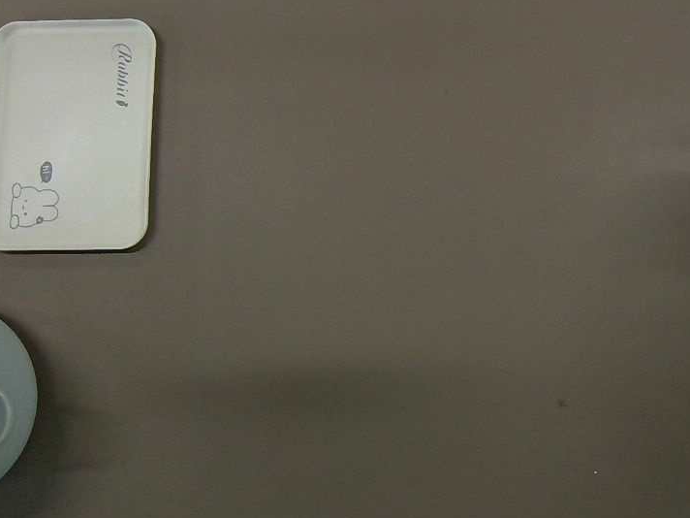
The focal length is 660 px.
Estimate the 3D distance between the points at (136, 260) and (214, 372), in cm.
17.5
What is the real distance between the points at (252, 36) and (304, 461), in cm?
55.7
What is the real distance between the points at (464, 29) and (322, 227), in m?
0.32
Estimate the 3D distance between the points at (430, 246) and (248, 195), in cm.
24.9
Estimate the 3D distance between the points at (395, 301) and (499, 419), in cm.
19.7
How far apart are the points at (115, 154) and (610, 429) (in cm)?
72.5
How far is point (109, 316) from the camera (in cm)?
84.2
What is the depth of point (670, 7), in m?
0.89
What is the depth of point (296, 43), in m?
0.89
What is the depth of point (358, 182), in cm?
87.2
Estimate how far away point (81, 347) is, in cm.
84.1
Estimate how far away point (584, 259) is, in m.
0.85
